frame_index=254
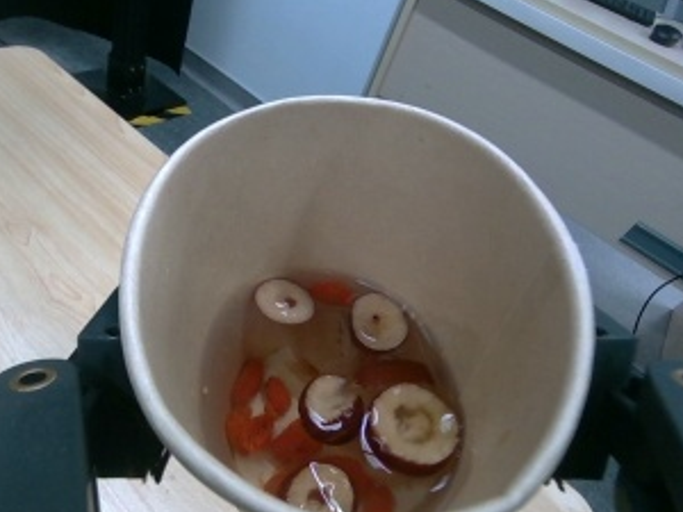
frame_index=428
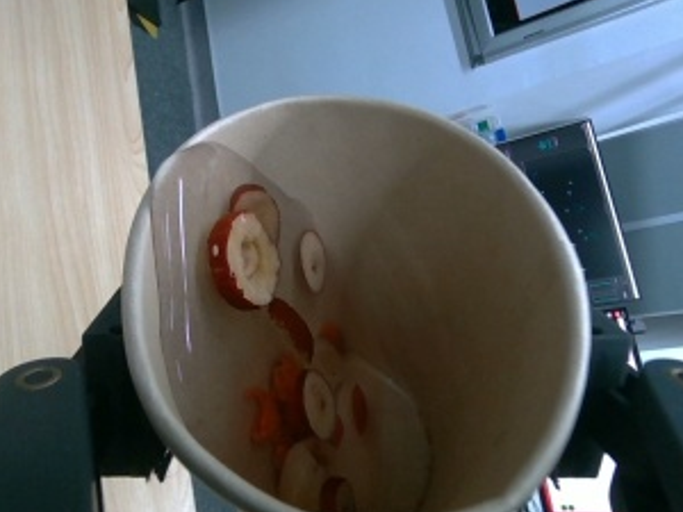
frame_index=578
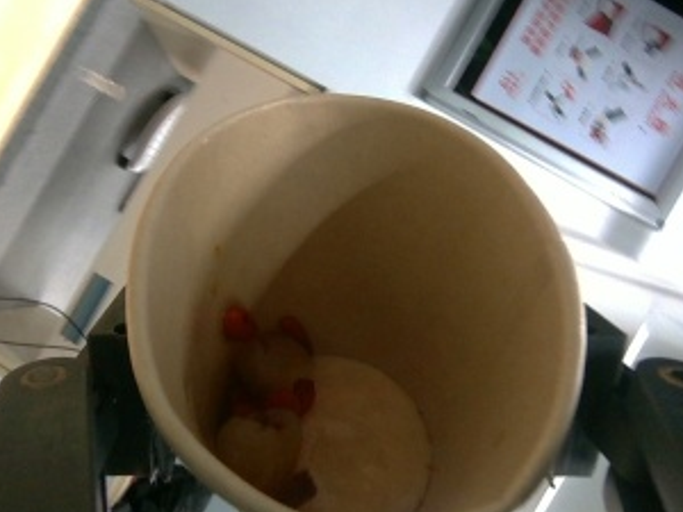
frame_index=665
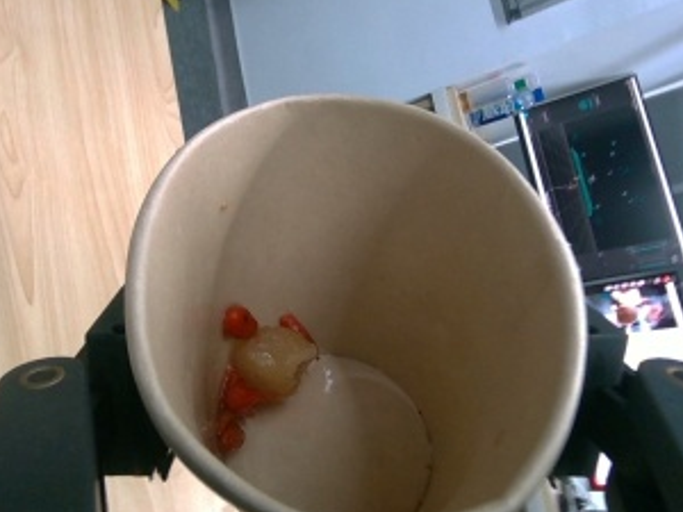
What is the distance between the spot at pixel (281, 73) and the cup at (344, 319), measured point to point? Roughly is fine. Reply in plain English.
The straight-line distance between the spot at pixel (281, 73) and the cup at (344, 319) is 5 feet.

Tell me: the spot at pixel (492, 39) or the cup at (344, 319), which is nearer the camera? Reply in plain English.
In the comparison between the spot at pixel (492, 39) and the cup at (344, 319), the closer to the camera is the cup at (344, 319).

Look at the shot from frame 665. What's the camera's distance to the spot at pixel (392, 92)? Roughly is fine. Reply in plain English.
Seen from the camera, the spot at pixel (392, 92) lies at a depth of 5 feet.

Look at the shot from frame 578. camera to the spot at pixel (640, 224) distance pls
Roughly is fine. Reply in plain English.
Measured from the camera, the spot at pixel (640, 224) is 5 feet away.

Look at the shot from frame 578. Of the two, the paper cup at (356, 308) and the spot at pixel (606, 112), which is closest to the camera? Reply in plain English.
The paper cup at (356, 308) and the spot at pixel (606, 112) differ in depth, and the closer of them is the paper cup at (356, 308).

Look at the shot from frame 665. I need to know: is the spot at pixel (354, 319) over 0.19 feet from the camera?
Yes.

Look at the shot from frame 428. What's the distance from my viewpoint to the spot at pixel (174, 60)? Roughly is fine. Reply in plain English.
Relative to the camera, the spot at pixel (174, 60) sits at a depth of 5 feet.

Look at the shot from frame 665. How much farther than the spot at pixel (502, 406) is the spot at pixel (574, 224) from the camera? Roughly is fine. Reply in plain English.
The additional distance from the camera to the spot at pixel (574, 224), beyond the spot at pixel (502, 406), is 5 feet.

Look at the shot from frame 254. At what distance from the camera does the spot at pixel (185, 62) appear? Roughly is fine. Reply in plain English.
The depth of the spot at pixel (185, 62) is 6 feet.

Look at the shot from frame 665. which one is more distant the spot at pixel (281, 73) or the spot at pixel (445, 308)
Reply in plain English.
Comparing how far the spot at pixel (281, 73) and the spot at pixel (445, 308) are from the camera, the farther is the spot at pixel (281, 73).

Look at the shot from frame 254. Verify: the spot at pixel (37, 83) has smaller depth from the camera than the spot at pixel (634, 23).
Yes.

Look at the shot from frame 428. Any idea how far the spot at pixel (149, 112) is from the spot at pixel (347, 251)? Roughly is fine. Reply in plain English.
The distance from the spot at pixel (149, 112) to the spot at pixel (347, 251) is 5 feet.

